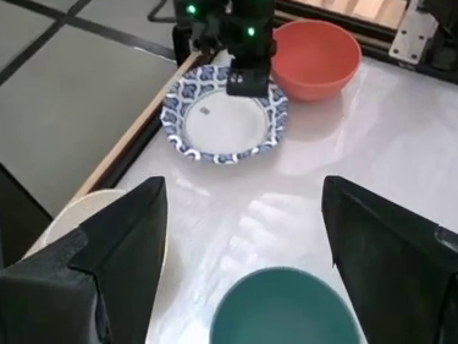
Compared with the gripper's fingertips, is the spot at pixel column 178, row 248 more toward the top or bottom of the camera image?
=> bottom
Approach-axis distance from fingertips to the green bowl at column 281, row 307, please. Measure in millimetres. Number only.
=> 255
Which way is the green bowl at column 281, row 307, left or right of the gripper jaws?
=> right
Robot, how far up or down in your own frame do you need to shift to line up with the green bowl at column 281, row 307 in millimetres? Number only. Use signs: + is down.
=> 289
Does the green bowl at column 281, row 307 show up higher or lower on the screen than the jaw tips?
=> lower
